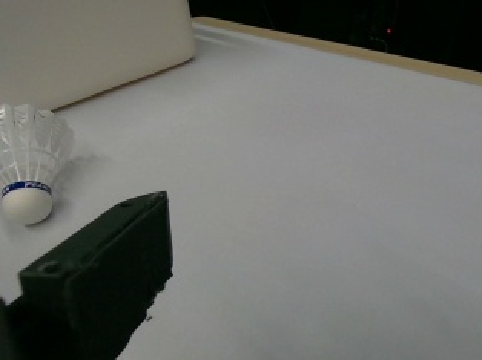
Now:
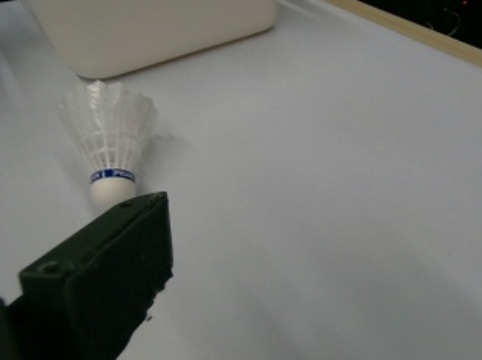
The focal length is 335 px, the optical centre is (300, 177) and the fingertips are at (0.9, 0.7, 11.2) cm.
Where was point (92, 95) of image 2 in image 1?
out of view
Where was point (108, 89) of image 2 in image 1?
[15, 111]
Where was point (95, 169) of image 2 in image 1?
[6, 184]
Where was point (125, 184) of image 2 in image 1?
[39, 195]
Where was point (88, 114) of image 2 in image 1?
out of view
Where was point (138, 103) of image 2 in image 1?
[50, 122]
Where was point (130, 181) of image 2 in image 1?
[45, 192]
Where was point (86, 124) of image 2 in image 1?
out of view
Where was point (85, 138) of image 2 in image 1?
out of view
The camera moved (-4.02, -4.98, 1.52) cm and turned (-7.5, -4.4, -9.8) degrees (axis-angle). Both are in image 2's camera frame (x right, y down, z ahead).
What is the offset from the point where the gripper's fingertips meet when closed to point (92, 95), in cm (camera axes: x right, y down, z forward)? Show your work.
In image 1: out of view, so can't triangulate
Depth by eye ≈ 21.3 cm
Right of the camera = (x - centre x) × depth / focal length = (92 - 300) × 21.3 / 335 = -13.2 cm
Down from the camera = (y - centre y) × depth / focal length = (95 - 177) × 21.3 / 335 = -5.2 cm
From the fingertips = (right, down, depth) - fingertips = (-13.2, -5.2, 21.3) - (0.9, 0.7, 11.2) = (-14.1, -5.9, 10.1) cm
Between the fingers? no
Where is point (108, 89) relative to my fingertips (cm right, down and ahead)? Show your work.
In image 1: (15, 111)
Lens distortion: small
Corrected for the turn = (15, 111) rotated by (7.5, 4.4, 9.8) degrees = (64, 24)
Disparity in y = 24 - 89 = -65 px
Pixels from centre = 24 - 177 = -153 px
Depth = (focal length × move down - pixels from centre × move ahead) / disparity = (335 × (-4.98) - (-153) × 1.52) / (-65) = (-1668.3 - (-232.56)) / (-65) = -1435.74 / (-65) = 22.1 cm
Right of the camera ≈ -12.8 cm
Down from the camera ≈ -5.9 cm
From the fingertips = (right, down, depth) - fingertips = (-12.8, -5.9, 22.1) - (0.9, 0.7, 11.2) = (-13.7, -6.6, 10.9) cm
Between the fingers? no
